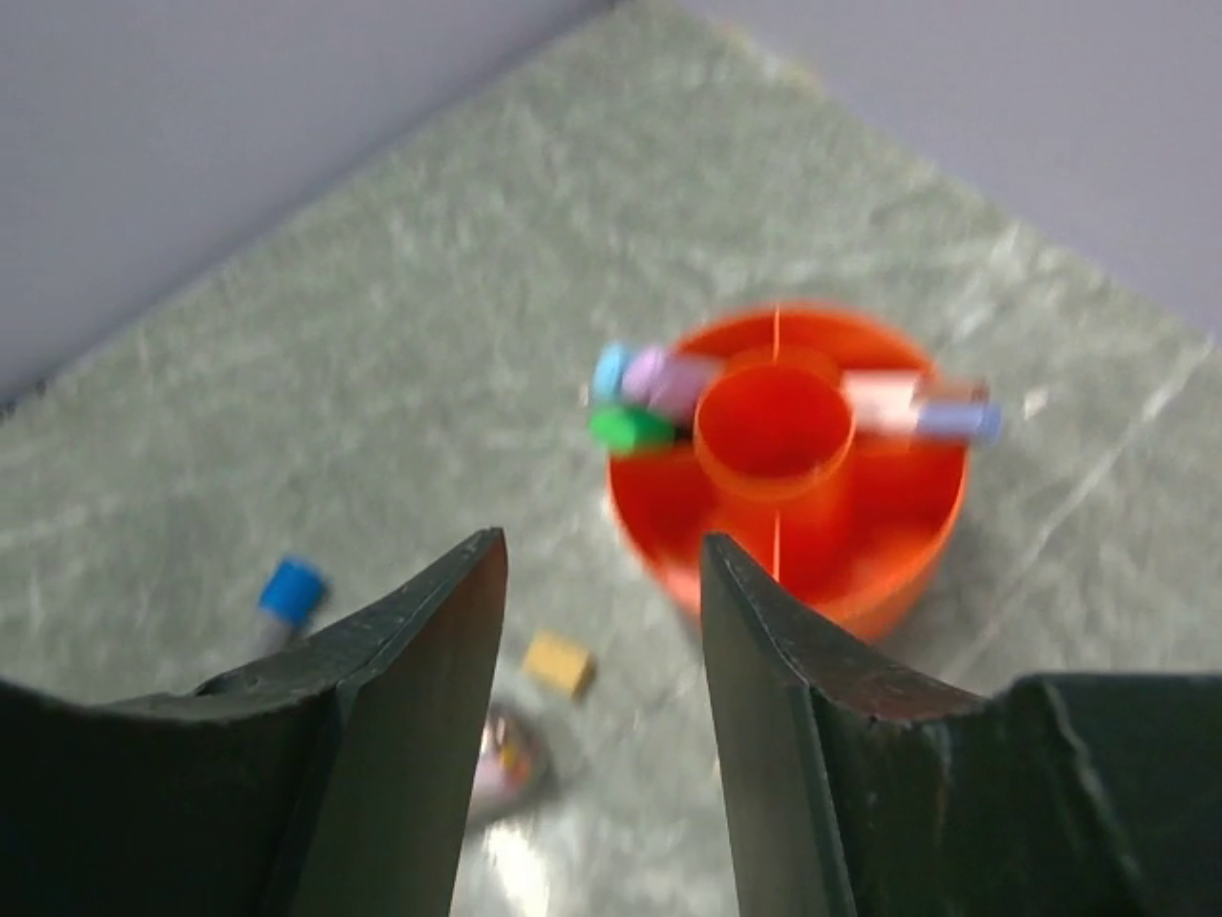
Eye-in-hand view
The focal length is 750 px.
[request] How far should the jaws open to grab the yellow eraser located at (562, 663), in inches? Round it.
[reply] 1 inch.
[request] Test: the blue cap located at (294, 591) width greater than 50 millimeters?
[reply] No.
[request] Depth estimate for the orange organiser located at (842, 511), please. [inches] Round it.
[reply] 13 inches.
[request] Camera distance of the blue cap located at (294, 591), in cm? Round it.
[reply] 43 centimeters.
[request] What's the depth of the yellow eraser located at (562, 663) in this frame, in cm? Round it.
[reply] 38 centimeters.
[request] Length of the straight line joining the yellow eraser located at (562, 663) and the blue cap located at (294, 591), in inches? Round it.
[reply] 7 inches.
